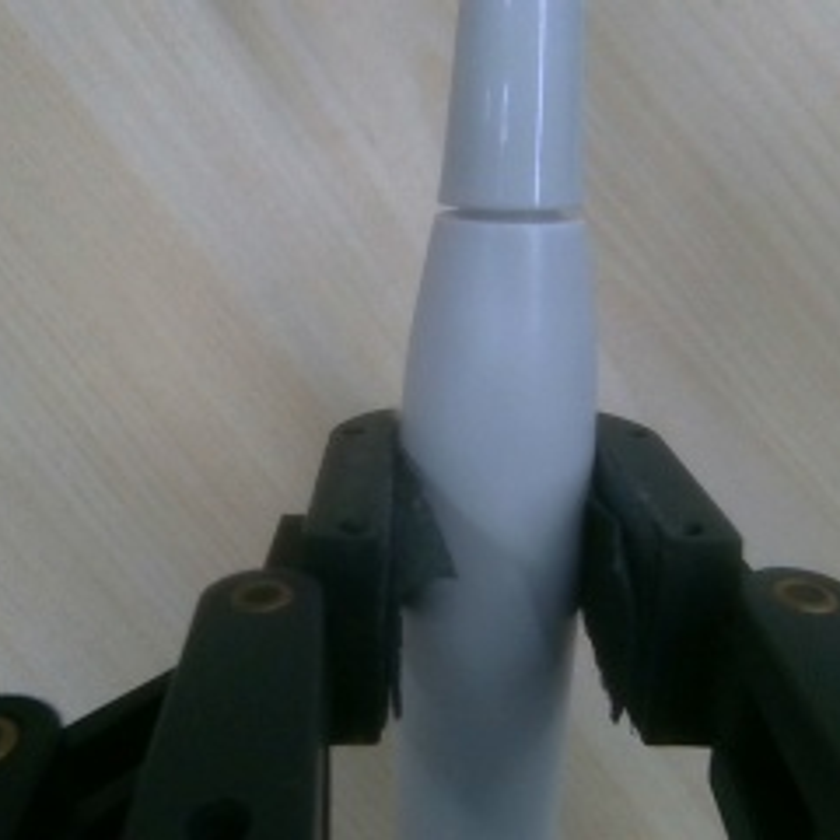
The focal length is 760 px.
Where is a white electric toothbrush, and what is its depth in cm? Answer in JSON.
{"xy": [502, 358], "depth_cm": 8.2}
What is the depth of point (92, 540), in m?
0.152
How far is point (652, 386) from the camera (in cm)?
16.7
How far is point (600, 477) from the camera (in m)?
0.092
